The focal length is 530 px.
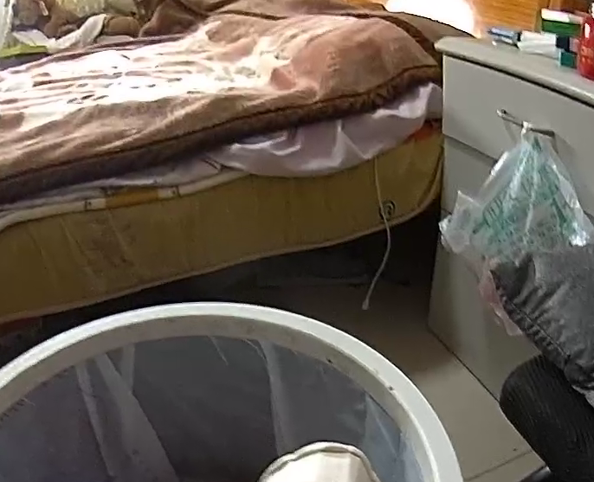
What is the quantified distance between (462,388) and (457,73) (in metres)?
0.54

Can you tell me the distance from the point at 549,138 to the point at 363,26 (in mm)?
503

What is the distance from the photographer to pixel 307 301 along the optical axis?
1101mm

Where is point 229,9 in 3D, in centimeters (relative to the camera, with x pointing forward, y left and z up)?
(179.9, 19.7, 84.4)

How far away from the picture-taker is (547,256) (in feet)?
1.42

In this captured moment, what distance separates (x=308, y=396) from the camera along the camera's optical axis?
273 millimetres

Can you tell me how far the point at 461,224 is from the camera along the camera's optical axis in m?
0.79

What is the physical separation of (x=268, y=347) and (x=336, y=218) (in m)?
0.63

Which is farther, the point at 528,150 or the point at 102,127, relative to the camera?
the point at 102,127

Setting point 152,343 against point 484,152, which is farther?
point 484,152

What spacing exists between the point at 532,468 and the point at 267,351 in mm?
709

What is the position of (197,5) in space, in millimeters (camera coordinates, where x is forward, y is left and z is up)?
(1947, 331, 945)

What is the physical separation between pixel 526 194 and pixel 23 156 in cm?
72.2

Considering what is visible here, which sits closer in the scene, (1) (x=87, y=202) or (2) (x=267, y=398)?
(2) (x=267, y=398)

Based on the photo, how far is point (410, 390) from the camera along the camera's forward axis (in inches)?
9.04

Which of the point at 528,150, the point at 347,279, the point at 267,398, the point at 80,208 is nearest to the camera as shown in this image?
the point at 267,398

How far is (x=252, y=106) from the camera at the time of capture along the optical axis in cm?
84.5

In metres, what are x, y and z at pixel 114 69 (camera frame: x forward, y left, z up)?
(1.451, 0.496, 0.523)

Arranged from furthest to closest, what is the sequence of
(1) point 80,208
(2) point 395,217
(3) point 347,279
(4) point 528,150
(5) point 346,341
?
(3) point 347,279
(2) point 395,217
(1) point 80,208
(4) point 528,150
(5) point 346,341

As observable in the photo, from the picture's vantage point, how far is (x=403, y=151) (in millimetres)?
893

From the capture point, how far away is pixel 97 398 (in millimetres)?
275

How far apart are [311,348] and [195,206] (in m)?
0.56

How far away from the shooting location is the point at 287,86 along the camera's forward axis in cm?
100.5
